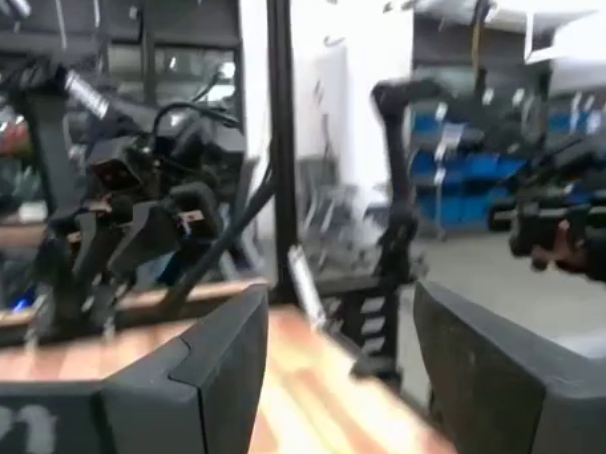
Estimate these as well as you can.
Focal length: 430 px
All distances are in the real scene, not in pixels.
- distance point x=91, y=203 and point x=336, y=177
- About 454.7 centimetres apart.
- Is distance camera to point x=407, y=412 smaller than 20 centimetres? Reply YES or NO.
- NO.
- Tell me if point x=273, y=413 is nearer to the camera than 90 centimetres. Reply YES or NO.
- YES.
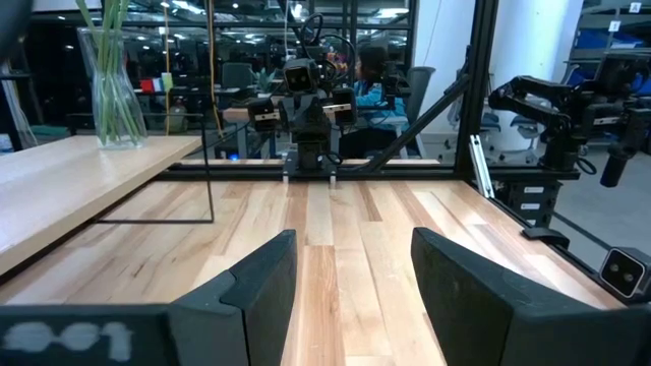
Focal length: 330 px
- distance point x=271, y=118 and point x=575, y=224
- About 264.5 centimetres apart.
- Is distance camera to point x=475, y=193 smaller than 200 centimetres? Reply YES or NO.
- YES.
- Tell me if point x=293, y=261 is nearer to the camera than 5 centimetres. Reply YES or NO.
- NO.
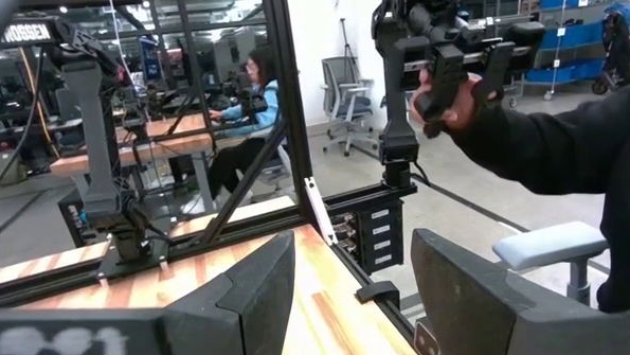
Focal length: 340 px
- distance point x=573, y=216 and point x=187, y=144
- About 241.5 centimetres apart.
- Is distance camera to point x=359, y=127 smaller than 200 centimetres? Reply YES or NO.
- NO.
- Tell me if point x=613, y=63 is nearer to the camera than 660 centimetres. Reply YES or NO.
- YES.
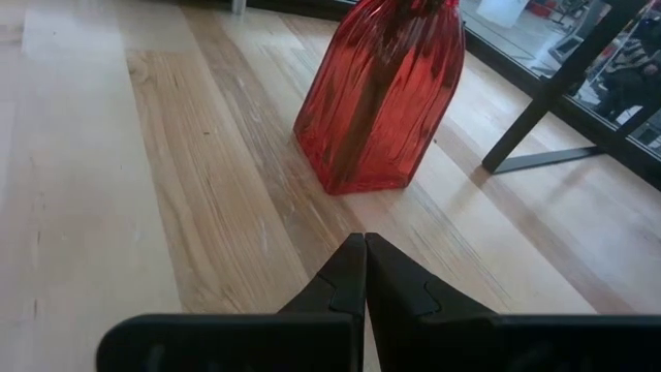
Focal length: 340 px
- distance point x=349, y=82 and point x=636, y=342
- About 12.0 centimetres apart.
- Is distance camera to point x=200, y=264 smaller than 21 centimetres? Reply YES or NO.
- YES.
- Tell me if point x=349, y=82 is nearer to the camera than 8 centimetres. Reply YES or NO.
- NO.
